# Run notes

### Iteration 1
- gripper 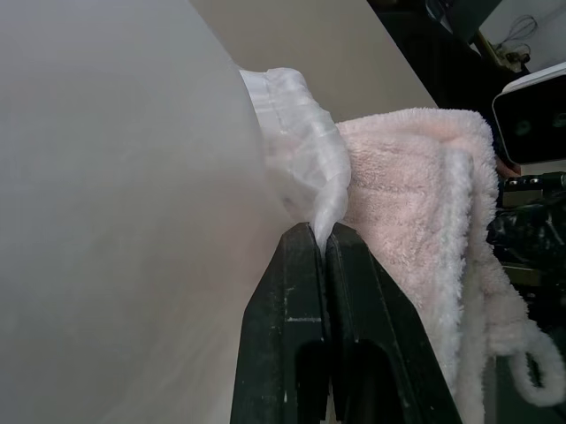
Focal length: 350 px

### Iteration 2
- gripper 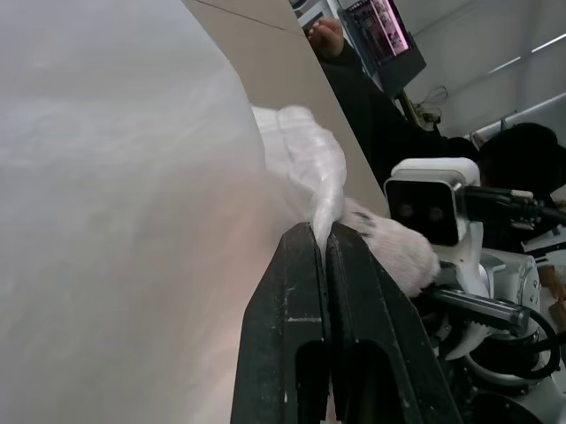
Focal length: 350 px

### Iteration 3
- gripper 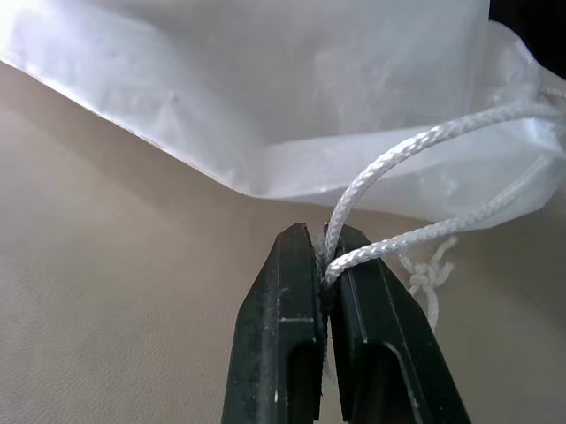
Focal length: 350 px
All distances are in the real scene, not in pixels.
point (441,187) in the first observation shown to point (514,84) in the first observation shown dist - 93 mm.
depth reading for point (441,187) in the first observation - 101 mm.
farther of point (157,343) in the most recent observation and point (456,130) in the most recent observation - Point (157,343) in the most recent observation.
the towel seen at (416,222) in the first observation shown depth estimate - 98 mm.
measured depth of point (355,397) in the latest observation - 65 mm.
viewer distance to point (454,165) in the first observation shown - 105 mm.
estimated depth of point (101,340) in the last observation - 145 mm.
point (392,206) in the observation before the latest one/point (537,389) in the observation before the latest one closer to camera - Point (392,206) in the observation before the latest one.
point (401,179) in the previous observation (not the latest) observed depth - 179 mm.
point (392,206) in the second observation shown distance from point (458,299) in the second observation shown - 59 mm.
